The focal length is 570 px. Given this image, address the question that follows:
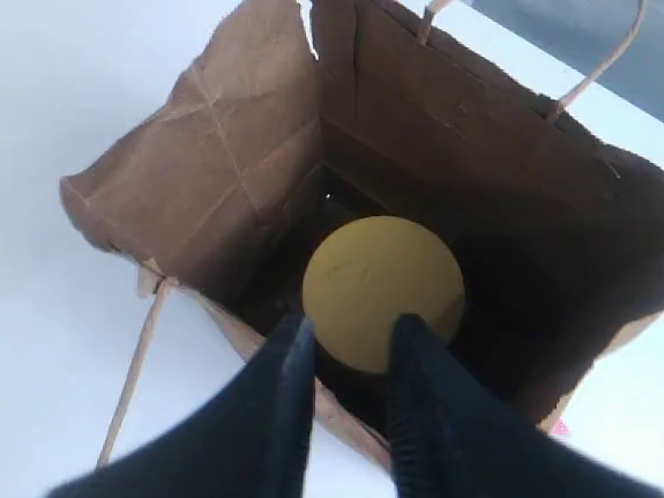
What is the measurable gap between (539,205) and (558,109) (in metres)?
0.07

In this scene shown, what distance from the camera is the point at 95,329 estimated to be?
1.607 ft

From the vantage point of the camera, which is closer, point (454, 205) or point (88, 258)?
point (454, 205)

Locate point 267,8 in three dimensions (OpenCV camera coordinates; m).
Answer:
(-0.031, -0.117, 0.275)

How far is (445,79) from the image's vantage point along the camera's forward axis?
27.6cm

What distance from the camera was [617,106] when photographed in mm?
548

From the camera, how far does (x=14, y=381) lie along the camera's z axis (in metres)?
0.48

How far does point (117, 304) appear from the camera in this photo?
0.50 meters

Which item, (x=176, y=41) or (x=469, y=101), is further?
(x=176, y=41)

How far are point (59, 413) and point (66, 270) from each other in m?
0.12

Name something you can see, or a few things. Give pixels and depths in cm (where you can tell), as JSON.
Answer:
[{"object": "yellow-lidded jar", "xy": [379, 288]}, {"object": "bag", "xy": [265, 169], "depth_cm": 36.7}]

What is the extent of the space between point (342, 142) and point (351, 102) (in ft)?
0.17

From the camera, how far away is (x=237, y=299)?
1.526ft

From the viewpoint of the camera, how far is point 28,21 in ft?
1.95

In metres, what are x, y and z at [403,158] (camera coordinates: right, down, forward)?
(0.046, -0.058, 0.364)

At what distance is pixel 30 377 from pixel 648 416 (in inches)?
19.47

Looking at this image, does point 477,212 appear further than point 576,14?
No

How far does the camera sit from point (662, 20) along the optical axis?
1.943 feet
